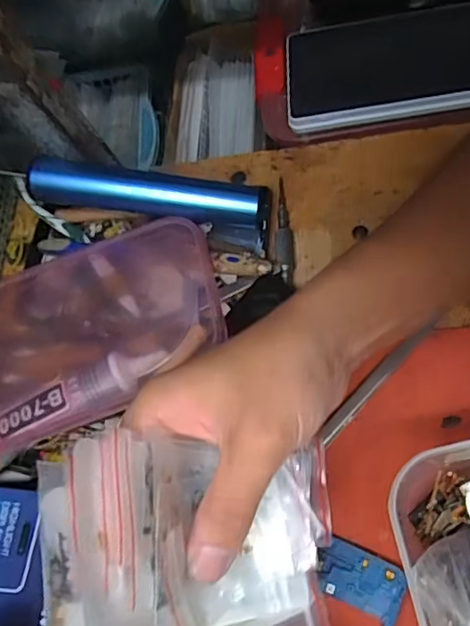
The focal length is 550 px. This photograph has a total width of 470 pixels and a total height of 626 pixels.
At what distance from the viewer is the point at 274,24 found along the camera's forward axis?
50.8 centimetres

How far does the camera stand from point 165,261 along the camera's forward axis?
15.85 inches

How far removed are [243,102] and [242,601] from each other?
0.47m

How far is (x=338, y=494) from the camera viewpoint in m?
0.32

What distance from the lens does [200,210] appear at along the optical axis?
39.1 cm

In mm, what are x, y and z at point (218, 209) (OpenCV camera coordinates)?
(-7, -72, 389)

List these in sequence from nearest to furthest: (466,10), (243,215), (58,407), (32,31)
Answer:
1. (58,407)
2. (243,215)
3. (466,10)
4. (32,31)

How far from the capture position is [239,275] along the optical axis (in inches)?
14.81

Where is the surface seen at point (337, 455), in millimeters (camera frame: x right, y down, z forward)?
(65, 86, 325)

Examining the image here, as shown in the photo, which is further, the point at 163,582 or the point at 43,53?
the point at 43,53

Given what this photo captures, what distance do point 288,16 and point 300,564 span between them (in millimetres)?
458

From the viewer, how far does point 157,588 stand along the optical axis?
0.22 metres

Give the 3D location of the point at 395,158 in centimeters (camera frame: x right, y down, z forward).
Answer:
(12.2, -11.4, 39.1)

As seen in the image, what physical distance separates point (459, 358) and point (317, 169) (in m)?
0.18

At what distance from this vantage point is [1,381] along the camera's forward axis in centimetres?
40.2

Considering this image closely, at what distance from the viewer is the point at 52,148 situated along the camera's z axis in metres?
0.39

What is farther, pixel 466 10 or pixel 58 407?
pixel 466 10

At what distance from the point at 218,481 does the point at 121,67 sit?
22.13 inches

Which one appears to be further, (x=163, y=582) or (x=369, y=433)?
(x=369, y=433)

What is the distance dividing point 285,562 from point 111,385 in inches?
6.09

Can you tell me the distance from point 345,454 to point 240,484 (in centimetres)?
11.6

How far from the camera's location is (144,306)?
0.41m

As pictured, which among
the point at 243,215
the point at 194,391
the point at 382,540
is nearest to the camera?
the point at 194,391
